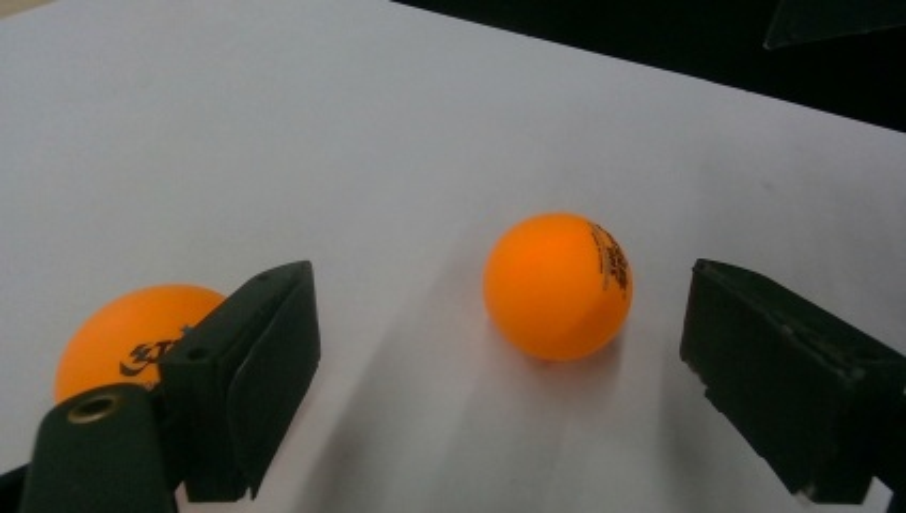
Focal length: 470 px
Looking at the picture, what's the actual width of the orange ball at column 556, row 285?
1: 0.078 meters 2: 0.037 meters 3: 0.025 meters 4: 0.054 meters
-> 2
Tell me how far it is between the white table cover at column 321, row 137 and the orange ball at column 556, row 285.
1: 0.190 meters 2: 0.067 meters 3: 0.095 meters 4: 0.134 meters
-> 4
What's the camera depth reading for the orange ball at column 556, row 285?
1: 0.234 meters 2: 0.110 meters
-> 2
